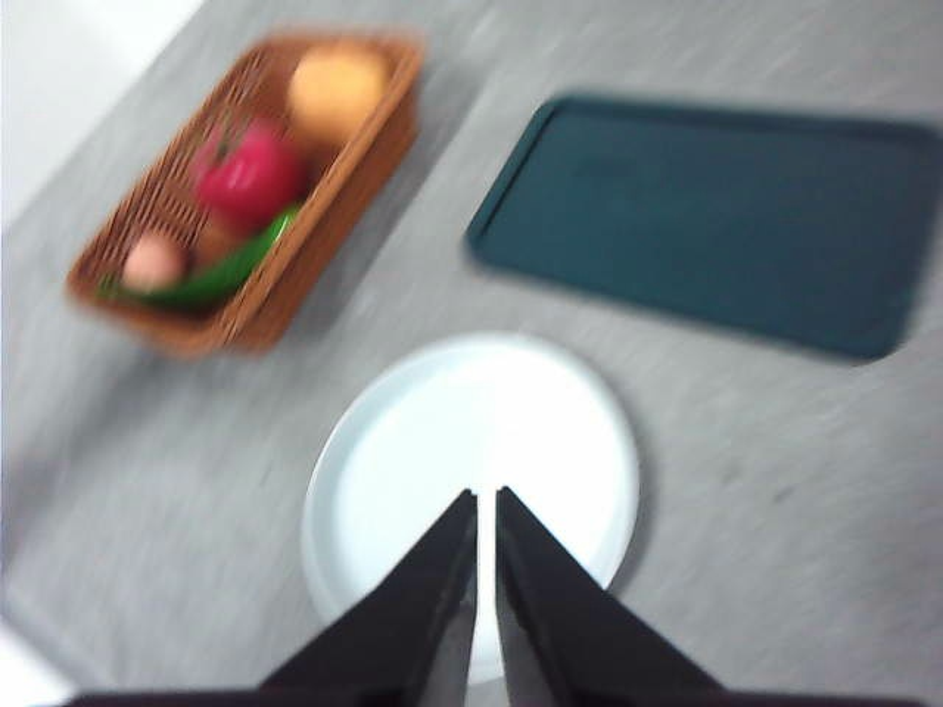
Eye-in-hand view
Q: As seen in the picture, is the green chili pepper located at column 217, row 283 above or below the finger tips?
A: In the picture, the green chili pepper located at column 217, row 283 is above the finger tips.
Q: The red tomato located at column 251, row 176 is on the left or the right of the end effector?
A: To bring the tool in line with the red tomato located at column 251, row 176, nudge it left.
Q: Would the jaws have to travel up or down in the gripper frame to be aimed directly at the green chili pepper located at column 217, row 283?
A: For pointing at the green chili pepper located at column 217, row 283, the required vertical shift in the gripper's own frame is down.
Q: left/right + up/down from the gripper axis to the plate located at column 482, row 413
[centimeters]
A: The in-plane displacement from the gripper axis to the plate located at column 482, row 413 amounts to 0.1 centimeters left and 10.2 centimeters down.
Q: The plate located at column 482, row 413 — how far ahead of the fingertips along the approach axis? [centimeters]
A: Projected onto the approach axis, the distance from the fingertips to the plate located at column 482, row 413 comes to 24.4 centimeters.
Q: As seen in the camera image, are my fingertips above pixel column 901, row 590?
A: Yes.
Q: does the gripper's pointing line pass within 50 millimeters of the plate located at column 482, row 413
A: no
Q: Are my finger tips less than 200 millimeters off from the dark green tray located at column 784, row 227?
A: no
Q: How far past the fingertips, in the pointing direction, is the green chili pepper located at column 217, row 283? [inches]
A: The green chili pepper located at column 217, row 283 lies ahead of the gripper tips, along the gripper axis, by 14.3 inches.
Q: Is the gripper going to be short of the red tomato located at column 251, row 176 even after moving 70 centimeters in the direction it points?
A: no
